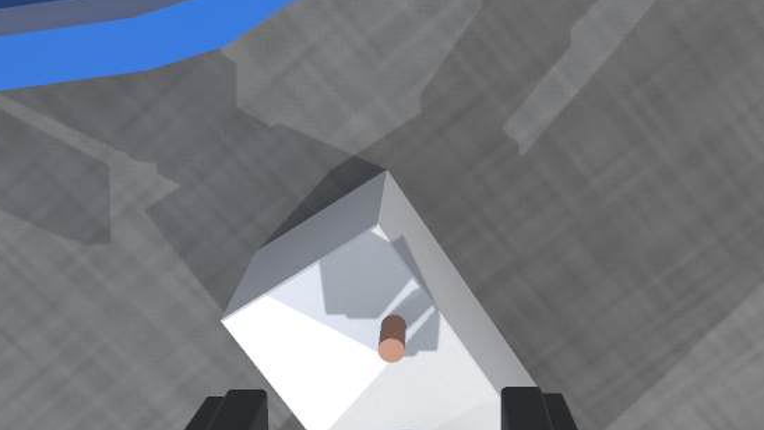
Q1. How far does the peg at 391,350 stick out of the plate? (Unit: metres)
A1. 0.011

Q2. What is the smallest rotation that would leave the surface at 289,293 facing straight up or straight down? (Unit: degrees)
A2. 0

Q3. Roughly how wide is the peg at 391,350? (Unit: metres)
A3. 0.006

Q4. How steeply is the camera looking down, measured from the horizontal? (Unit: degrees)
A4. 70

